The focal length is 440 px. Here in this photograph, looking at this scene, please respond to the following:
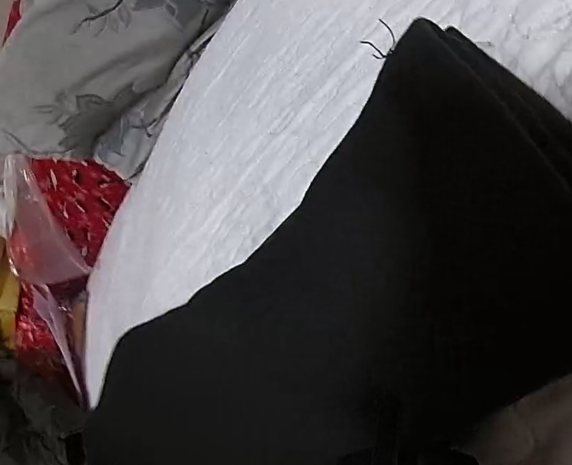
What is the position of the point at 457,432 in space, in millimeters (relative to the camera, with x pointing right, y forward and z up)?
(44, 100, -53)

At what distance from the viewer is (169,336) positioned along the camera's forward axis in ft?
0.871

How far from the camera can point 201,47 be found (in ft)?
1.482

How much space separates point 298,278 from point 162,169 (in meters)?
0.295

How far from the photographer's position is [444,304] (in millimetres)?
107

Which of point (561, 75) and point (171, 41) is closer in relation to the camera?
point (561, 75)

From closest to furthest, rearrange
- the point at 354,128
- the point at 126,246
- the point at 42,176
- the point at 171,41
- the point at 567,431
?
the point at 567,431 → the point at 354,128 → the point at 171,41 → the point at 126,246 → the point at 42,176

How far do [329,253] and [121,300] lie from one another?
41.9 cm

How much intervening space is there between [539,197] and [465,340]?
0.134 ft

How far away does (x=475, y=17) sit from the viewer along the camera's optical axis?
0.402 feet

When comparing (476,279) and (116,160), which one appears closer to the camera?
(476,279)

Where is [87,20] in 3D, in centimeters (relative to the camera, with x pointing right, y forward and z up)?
(-21.3, 37.3, 21.5)

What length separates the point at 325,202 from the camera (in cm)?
15.9

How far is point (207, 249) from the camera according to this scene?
26.8 centimetres

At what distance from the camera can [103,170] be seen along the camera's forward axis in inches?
27.10

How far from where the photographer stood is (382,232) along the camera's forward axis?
5.06 inches

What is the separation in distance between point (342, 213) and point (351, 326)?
39 mm

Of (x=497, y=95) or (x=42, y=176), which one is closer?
(x=497, y=95)

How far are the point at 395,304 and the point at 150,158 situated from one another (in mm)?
457

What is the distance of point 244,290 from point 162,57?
13.95 inches

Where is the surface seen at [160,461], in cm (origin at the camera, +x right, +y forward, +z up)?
(-9.4, 26.0, -14.8)

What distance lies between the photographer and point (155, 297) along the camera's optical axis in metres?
0.356

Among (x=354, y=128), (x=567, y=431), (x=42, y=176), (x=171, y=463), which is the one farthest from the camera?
(x=42, y=176)
